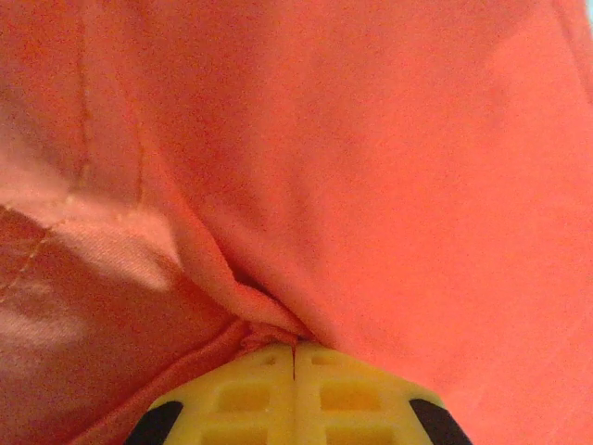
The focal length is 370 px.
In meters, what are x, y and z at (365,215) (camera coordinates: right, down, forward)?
(0.019, -0.002, 0.094)

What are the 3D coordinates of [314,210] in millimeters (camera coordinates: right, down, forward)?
(6, -3, 86)

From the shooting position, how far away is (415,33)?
0.293 ft

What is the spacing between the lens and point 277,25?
7.3cm

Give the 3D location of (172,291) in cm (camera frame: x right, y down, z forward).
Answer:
(-2.4, 1.4, 7.3)

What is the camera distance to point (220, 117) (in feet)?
0.242

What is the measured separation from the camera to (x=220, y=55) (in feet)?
0.233

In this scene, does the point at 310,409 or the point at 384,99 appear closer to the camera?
the point at 310,409

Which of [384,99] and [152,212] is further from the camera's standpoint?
[384,99]

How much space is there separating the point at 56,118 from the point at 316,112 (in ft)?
0.168

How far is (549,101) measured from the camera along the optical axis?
0.371ft

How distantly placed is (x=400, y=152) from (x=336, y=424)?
6.7cm

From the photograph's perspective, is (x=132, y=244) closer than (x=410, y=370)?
Yes

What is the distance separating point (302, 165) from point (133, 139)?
36mm

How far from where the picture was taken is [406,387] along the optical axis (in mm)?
67

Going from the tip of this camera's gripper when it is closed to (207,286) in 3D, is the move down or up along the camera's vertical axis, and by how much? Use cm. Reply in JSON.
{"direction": "up", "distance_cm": 2.2}

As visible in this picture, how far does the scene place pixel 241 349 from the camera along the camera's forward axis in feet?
0.270

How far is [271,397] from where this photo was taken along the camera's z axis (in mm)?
66

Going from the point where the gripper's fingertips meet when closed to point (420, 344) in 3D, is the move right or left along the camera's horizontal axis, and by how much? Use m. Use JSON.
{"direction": "right", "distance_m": 0.039}

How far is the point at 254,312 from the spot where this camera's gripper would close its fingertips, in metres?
0.024

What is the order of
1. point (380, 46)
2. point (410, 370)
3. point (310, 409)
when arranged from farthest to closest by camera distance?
point (410, 370) > point (380, 46) > point (310, 409)

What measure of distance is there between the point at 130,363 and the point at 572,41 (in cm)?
14.9

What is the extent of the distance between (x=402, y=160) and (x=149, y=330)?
0.241 ft

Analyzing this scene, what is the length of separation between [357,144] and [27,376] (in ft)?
0.275

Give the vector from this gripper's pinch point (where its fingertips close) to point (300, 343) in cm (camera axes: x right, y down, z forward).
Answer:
(0.1, -0.7, -0.6)

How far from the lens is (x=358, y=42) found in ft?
0.273

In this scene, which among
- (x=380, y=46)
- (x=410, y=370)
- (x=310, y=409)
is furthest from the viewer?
(x=410, y=370)
